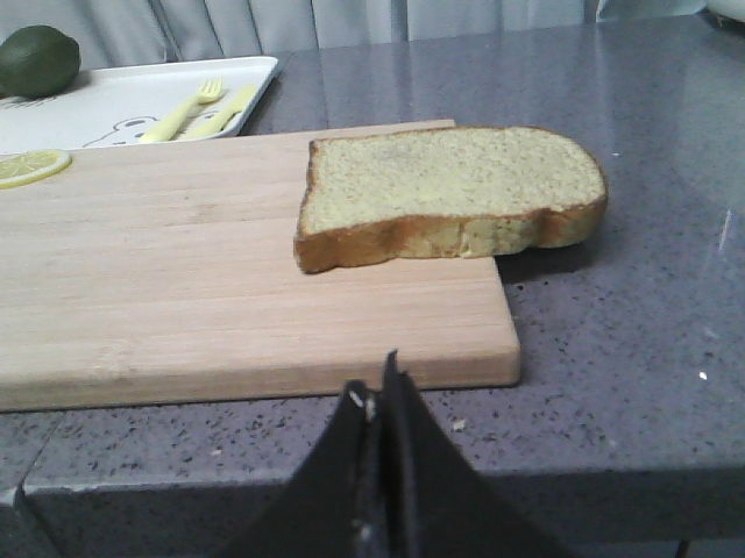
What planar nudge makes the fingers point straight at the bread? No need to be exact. Right by 3 cm; up by 1 cm.
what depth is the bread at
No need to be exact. 26 cm.
